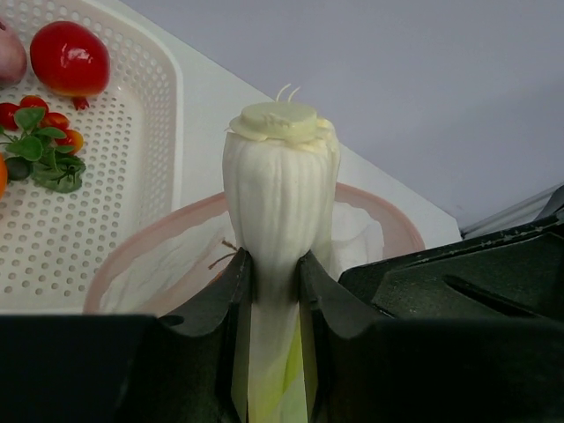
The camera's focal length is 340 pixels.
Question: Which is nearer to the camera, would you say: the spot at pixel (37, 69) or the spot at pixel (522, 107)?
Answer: spot at pixel (37, 69)

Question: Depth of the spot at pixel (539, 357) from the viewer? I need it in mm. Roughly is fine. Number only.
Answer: 31

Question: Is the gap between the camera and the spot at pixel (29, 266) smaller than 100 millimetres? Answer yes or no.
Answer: No

